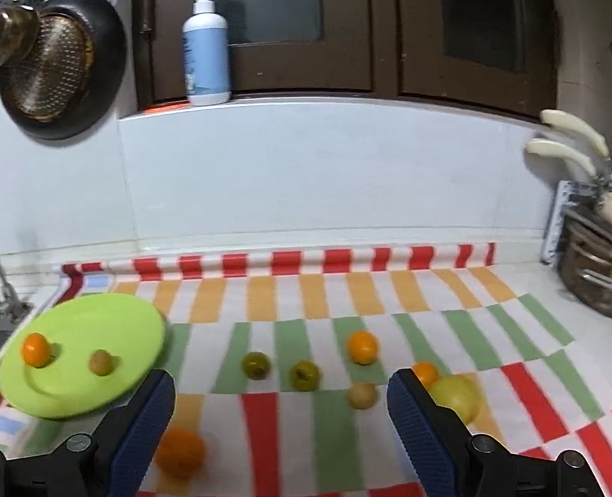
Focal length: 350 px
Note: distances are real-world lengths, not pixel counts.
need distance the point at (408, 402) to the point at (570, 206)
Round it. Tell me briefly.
It comes to 24 in.
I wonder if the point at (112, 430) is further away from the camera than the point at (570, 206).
nope
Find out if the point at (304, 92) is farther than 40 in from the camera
nope
